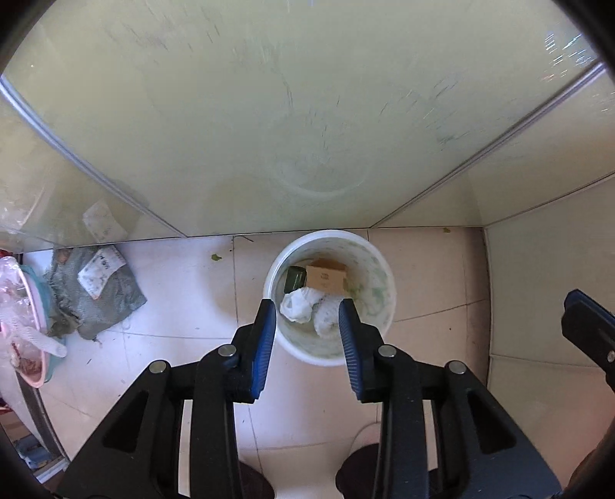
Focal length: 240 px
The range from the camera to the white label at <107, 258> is 13 inches.
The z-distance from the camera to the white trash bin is 14 inches.
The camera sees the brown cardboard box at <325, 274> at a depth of 14 inches.
